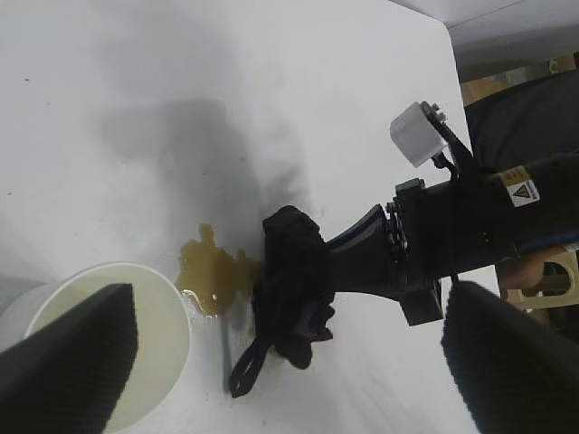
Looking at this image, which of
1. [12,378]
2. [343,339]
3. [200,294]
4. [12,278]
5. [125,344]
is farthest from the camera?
[343,339]

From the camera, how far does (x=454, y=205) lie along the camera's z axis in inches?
10.52

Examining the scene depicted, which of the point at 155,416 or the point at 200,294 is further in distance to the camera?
the point at 200,294

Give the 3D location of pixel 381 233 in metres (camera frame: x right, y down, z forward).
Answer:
(0.057, 0.021, 0.283)

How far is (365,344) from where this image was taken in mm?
446

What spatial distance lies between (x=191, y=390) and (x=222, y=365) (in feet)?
0.092

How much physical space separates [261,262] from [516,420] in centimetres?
28.8

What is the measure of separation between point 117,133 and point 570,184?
26.7 cm

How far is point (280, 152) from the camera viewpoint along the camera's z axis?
39.3cm

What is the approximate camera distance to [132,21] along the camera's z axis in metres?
0.303

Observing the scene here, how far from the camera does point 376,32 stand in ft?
1.768

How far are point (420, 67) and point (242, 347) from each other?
17.82 inches

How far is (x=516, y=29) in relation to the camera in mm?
772

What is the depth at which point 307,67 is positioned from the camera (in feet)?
1.425

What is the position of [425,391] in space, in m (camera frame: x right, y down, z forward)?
(0.155, 0.221, 0.514)

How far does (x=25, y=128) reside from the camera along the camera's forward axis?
0.248 meters

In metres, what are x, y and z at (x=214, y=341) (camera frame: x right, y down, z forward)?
(-0.055, 0.101, 0.319)

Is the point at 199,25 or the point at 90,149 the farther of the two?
the point at 199,25

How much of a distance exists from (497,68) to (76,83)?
918 millimetres

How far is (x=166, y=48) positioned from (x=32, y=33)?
0.087 meters

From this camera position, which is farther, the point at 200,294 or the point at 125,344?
the point at 200,294

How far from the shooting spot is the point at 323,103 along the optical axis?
447mm

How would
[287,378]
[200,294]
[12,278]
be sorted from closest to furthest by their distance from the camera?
[12,278] → [200,294] → [287,378]
